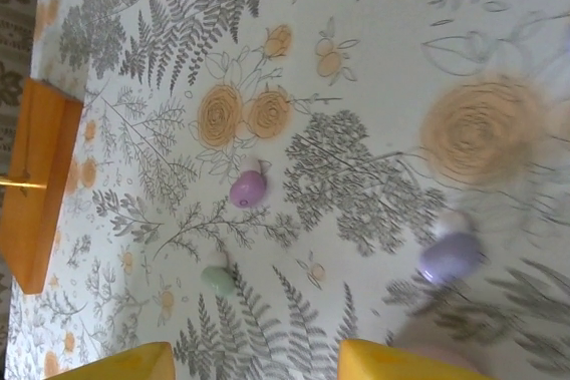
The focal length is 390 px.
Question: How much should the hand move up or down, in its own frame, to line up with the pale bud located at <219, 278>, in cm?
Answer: down 5.7 centimetres

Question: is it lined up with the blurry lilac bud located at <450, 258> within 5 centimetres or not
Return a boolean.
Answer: false

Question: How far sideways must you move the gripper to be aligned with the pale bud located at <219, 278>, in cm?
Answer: left 1.9 centimetres

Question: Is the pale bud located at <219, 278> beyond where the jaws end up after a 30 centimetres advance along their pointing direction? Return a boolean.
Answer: false

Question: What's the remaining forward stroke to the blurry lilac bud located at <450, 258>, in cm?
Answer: 5.0 centimetres

